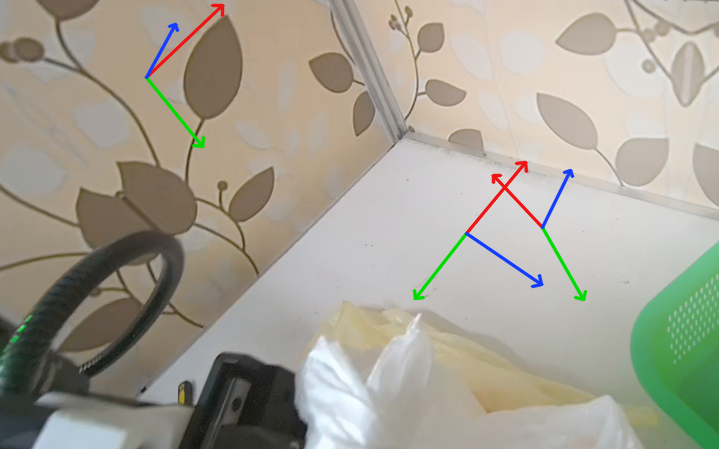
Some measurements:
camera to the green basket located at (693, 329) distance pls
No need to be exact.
The depth is 15 in.
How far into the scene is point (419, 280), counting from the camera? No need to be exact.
I'd say 25 in.
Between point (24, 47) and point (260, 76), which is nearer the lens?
I'd say point (24, 47).
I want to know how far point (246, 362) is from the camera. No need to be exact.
It's 9 in away.
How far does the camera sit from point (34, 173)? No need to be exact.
27 in.
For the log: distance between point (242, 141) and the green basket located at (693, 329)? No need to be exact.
roughly 29 in
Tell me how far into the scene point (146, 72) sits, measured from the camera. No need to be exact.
Roughly 28 in from the viewpoint.
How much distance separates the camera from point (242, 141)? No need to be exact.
32 in or so.
